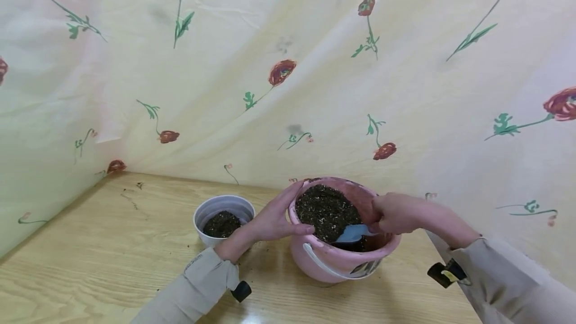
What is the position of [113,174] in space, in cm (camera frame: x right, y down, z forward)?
(-54.8, 4.5, 69.8)

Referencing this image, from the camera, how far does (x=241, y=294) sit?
36.7 cm

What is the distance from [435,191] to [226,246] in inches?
24.46

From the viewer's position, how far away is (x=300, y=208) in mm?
448

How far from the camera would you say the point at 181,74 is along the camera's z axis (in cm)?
50.3

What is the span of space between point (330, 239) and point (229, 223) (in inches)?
9.64

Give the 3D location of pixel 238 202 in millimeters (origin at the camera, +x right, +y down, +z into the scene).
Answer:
(-101, 109, 513)

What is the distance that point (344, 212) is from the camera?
49.9cm

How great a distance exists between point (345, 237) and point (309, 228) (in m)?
0.14

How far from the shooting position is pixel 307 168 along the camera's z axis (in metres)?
0.66

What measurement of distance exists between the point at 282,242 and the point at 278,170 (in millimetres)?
244

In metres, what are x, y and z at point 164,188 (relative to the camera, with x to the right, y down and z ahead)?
(-0.368, 0.092, 0.673)

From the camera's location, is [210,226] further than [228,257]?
Yes

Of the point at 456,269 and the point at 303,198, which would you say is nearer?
the point at 456,269

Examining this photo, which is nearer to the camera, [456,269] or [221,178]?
[456,269]

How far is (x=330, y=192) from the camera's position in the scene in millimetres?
500

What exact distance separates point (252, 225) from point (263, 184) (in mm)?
355

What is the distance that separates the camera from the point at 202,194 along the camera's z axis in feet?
2.19

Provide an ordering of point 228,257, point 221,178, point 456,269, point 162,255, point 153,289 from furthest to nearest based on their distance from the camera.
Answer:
point 221,178
point 162,255
point 153,289
point 228,257
point 456,269

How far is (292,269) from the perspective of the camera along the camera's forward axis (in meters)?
0.49

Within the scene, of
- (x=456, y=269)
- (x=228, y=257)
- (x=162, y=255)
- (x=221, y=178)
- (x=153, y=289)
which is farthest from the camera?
(x=221, y=178)

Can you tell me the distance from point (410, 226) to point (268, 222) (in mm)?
219

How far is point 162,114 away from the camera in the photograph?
57.2 cm
